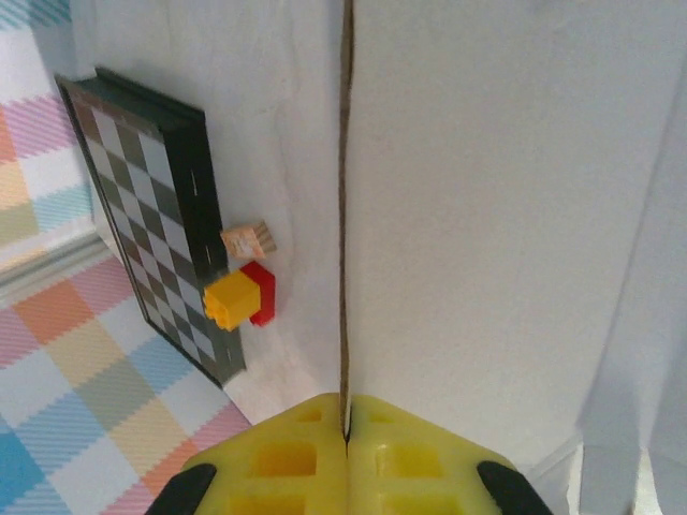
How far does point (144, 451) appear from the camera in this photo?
65.9 cm

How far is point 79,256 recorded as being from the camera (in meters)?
0.74

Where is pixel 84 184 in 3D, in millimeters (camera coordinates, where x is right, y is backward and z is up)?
(-386, -636, 114)

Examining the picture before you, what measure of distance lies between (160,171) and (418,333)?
0.825 feet

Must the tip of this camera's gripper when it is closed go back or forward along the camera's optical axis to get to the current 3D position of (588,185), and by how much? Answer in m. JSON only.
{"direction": "forward", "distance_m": 0.089}

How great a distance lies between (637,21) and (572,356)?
161 mm

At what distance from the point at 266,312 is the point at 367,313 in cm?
13.3

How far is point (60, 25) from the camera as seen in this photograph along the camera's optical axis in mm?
425

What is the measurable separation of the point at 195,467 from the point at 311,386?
0.42 m

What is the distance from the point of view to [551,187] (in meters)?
0.19

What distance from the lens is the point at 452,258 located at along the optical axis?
249 mm

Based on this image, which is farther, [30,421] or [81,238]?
[81,238]

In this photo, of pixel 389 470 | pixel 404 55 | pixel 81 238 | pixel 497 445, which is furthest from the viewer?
pixel 81 238

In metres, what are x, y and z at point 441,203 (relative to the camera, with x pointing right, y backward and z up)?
(0.057, -0.235, 0.031)

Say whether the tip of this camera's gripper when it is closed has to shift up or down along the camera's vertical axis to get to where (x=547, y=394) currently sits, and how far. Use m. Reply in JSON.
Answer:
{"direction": "down", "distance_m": 0.046}

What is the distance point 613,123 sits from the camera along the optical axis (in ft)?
0.54

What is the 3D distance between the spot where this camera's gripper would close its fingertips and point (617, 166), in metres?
0.16

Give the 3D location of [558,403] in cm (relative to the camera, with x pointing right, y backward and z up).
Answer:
(13.2, -25.0, -8.7)

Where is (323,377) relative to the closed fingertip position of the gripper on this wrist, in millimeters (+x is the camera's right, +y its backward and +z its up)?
(-17, -343, -87)

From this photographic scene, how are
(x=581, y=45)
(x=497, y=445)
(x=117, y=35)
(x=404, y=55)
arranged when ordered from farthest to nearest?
(x=117, y=35) > (x=497, y=445) > (x=404, y=55) > (x=581, y=45)

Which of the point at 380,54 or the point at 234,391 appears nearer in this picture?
the point at 380,54

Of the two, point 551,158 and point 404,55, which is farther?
point 404,55

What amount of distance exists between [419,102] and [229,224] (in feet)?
0.82

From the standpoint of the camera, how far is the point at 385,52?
0.21 meters

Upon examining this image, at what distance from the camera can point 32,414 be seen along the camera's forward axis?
2.046ft

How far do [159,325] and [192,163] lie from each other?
1.064ft

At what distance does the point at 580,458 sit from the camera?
0.852 feet
